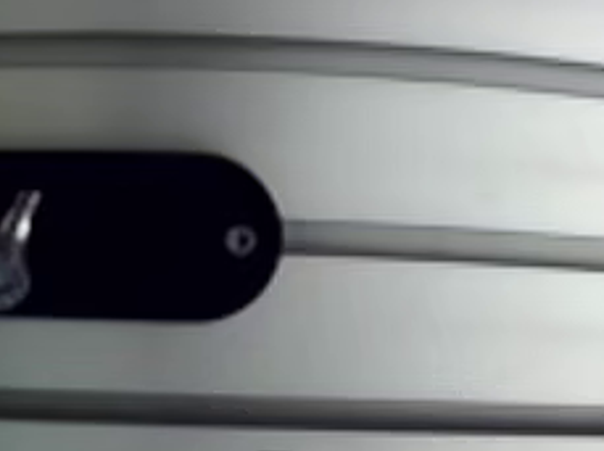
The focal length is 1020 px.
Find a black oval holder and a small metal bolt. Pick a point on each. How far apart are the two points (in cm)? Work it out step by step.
Black oval holder: pixel (156, 225), depth ~ 26.6 cm
Small metal bolt: pixel (243, 238), depth ~ 26.7 cm
Gap across the image ~ 2.3 cm
Depth gap = 26.7 - 26.6 = 0.1 cm
Total distance = sqrt(gap across the image**2 + depth gap**2) = sqrt(2.3**2 + 0.1**2) = 2.3 cm
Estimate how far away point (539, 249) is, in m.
0.282
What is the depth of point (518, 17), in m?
0.261
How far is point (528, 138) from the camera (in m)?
0.269
